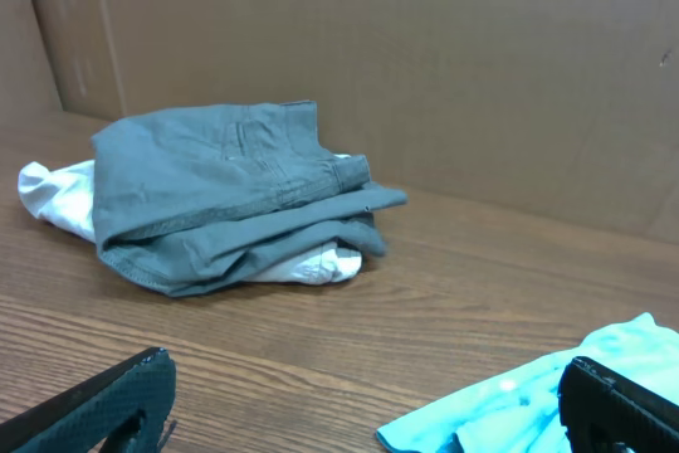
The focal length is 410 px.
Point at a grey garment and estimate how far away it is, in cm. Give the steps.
Position in the image: (225, 194)
Edge pixels: (93, 219), (366, 165)
Span in the image = sqrt((366 - 93)^2 + (219 - 165)^2) = 278 px
Real span ≈ 25.2 cm
Distance = focal length * real span / span in the image = 410 * 25.2 / 278 = 37.2 cm
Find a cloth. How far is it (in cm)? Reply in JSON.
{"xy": [499, 415], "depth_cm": 27.8}
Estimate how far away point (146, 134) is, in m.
0.44
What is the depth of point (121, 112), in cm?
62.5
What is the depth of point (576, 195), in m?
0.59
